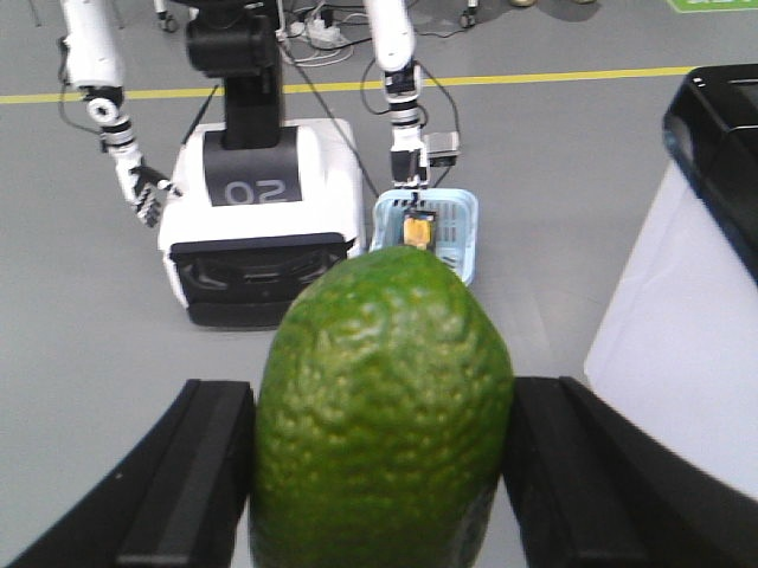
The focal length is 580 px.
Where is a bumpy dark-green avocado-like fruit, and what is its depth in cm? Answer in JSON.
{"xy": [383, 408], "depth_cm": 9.9}
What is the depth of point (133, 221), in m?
1.777
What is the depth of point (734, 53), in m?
2.368
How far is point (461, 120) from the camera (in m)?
2.116
